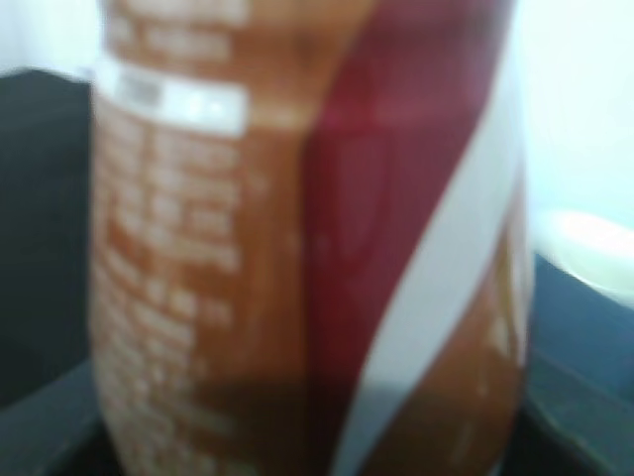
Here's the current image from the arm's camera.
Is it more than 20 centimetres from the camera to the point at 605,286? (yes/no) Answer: Yes
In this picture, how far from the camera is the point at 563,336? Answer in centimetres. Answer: Roughly 27 centimetres
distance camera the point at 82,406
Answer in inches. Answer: Roughly 3 inches
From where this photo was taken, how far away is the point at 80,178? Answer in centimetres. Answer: Roughly 38 centimetres
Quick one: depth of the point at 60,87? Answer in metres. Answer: Roughly 0.53 metres
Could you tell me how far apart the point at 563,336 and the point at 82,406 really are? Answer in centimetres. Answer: Roughly 27 centimetres
